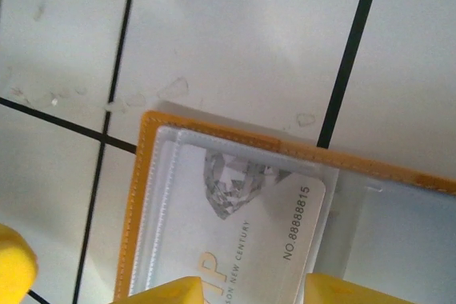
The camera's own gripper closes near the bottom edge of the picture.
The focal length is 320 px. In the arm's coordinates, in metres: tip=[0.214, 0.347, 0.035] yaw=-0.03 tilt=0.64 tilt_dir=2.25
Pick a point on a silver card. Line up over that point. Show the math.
Silver card: at (254, 238)
Spot straight below the gripper: (268, 279)
Error right in the picture ≈ -0.004 m
Error up in the picture ≈ 0.014 m
Picture right, in the arm's axes = (cos(yaw), sin(yaw)) = (cos(-0.03), sin(-0.03)) = (1.000, -0.030)
Picture up, in the arm's axes = (-sin(yaw), cos(yaw)) = (0.030, 1.000)
Move = error right × picture right + error up × picture up = -0.004 × (1.000, -0.030) + 0.014 × (0.030, 1.000) = (-0.004, 0.014) m
New position = tip + move = (0.214, 0.347) + (-0.004, 0.014) = (0.210, 0.361) m
Distance to move = √((-0.004)² + 0.014²) = 0.015 m
Lined up before moving (within 0.02 m)? 0.015 < 0.02, so yes
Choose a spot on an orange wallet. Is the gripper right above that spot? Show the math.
Orange wallet: at (142, 221)
Spot straight below the gripper: (268, 279)
Error right in the picture ≈ -0.061 m
Error up in the picture ≈ 0.016 m
Picture right, in the arm's axes = (cos(yaw), sin(yaw)) = (cos(-0.03), sin(-0.03)) = (1.000, -0.030)
Picture up, in the arm's axes = (-sin(yaw), cos(yaw)) = (0.030, 1.000)
Move = error right × picture right + error up × picture up = -0.061 × (1.000, -0.030) + 0.016 × (0.030, 1.000) = (-0.061, 0.018) m
New position = tip + move = (0.214, 0.347) + (-0.061, 0.018) = (0.153, 0.365) m
Distance to move = √((-0.061)² + 0.018²) = 0.064 m
Lined up (within 0.02 m)? 0.064 ≥ 0.02, so no
